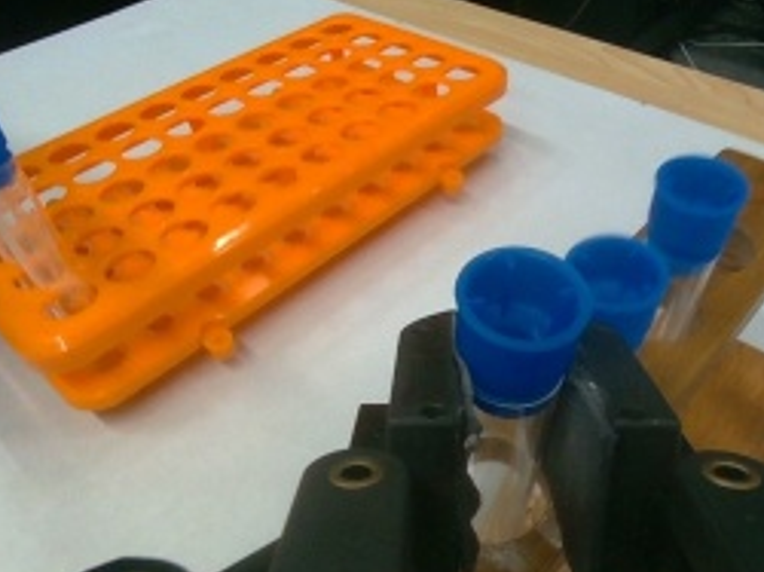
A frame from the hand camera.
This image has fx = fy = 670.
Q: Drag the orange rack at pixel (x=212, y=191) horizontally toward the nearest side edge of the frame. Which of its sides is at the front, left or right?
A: left
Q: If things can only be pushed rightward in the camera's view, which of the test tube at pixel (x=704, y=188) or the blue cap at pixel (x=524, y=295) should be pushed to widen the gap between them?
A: the test tube
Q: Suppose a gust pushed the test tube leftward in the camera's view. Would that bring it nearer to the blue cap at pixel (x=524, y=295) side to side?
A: yes
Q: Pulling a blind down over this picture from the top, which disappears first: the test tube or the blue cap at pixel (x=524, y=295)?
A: the test tube
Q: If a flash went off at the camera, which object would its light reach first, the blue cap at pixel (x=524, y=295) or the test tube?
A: the blue cap
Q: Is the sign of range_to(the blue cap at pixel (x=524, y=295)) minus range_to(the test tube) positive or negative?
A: negative
